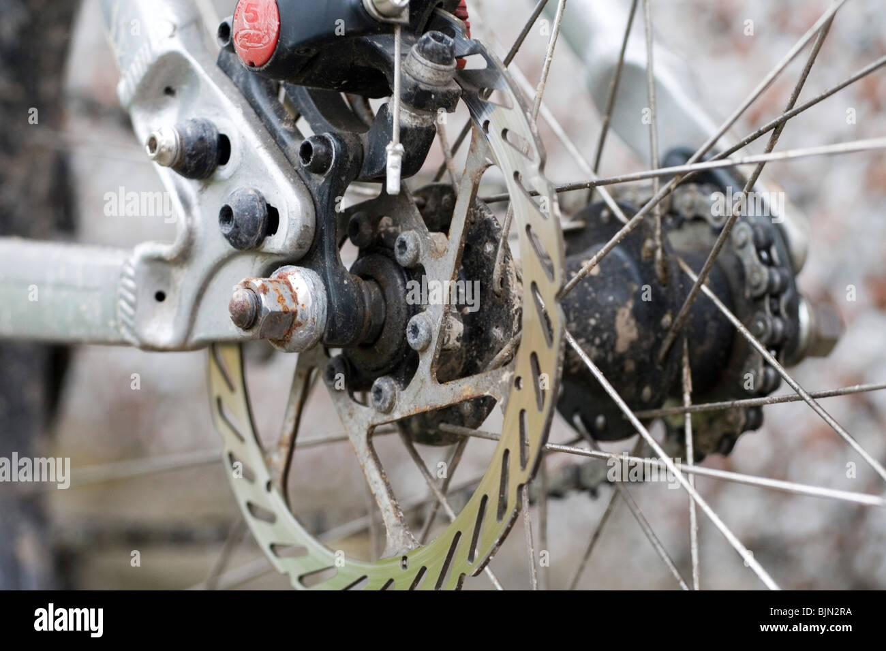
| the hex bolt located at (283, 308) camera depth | 0.42 meters |
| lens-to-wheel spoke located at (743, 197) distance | 0.46 meters |
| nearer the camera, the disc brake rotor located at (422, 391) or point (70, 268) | the disc brake rotor located at (422, 391) |
